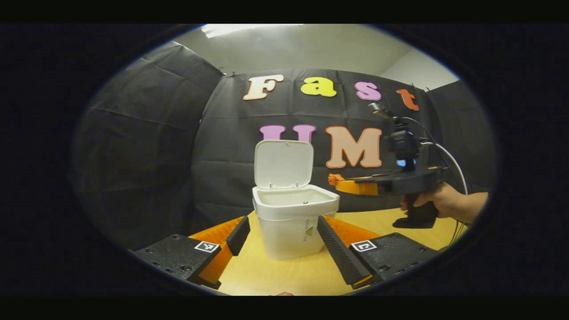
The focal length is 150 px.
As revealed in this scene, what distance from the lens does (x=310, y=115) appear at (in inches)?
29.54

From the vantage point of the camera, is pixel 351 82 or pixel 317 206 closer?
pixel 317 206

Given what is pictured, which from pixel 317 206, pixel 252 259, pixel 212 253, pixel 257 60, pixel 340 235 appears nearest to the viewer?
pixel 212 253

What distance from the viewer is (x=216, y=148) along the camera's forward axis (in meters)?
0.80

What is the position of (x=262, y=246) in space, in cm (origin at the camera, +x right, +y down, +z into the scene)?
(-7.9, 34.6, 41.1)

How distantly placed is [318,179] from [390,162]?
46.1 centimetres

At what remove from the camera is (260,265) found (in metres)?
0.30

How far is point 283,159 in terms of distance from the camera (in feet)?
1.46

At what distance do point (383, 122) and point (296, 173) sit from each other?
0.68 m

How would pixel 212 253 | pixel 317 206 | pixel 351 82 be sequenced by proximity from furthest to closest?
pixel 351 82 > pixel 317 206 > pixel 212 253

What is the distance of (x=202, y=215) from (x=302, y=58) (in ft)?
5.92

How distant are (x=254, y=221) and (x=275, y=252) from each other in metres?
0.34

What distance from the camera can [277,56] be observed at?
42.89 inches

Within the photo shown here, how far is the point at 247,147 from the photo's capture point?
31.46 inches

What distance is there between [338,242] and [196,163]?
955mm

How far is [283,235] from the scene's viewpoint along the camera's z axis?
29.3 centimetres

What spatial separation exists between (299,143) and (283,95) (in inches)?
20.92

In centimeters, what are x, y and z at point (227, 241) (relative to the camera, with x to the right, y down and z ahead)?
(-4.3, 6.9, 8.4)

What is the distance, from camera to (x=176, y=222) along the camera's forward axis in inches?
23.45

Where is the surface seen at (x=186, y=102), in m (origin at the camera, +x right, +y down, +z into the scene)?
(-0.606, -0.418, 0.631)

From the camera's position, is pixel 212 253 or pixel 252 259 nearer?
pixel 212 253

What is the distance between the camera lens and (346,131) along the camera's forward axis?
2.320 ft

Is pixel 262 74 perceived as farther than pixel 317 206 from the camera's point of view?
Yes
